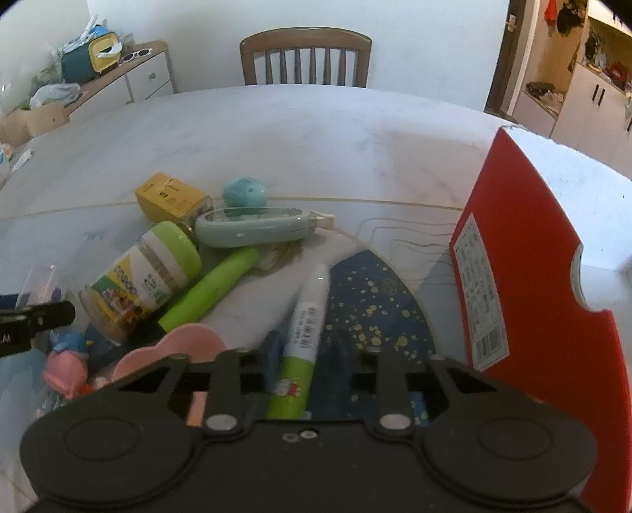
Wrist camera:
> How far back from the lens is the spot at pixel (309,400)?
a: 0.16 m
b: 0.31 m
a
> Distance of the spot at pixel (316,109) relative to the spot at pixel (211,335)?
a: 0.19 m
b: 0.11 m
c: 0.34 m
c
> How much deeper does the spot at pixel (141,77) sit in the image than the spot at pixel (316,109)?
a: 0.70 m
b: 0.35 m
b
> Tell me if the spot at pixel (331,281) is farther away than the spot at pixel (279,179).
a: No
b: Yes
a
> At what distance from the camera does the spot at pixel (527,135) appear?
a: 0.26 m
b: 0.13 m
b
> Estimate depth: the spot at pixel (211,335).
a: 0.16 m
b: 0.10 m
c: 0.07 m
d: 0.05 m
a
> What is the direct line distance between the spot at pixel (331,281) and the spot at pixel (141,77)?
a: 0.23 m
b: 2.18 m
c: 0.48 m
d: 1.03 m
d
